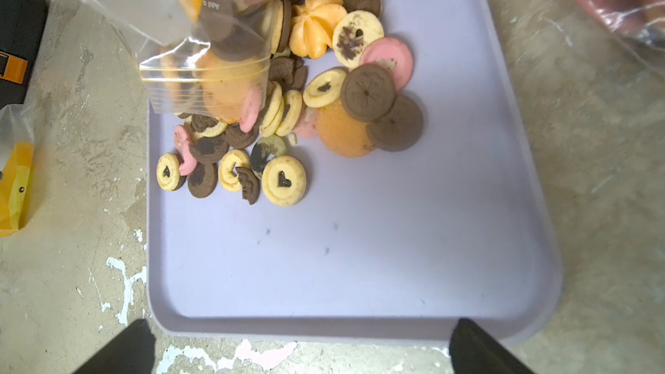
Relative to my fingers, the cookies at (338, 78) are on my right.
Depth-wise, along the approach, the cookies at (338, 78) lie in front of the fingers by 13 centimetres.
The axial distance from the jaws to the lilac tray at (337, 259) is 8 centimetres.
In the gripper's own frame, the cookies at (338, 78)'s up/down displacement from the approach line is 5 centimetres up.
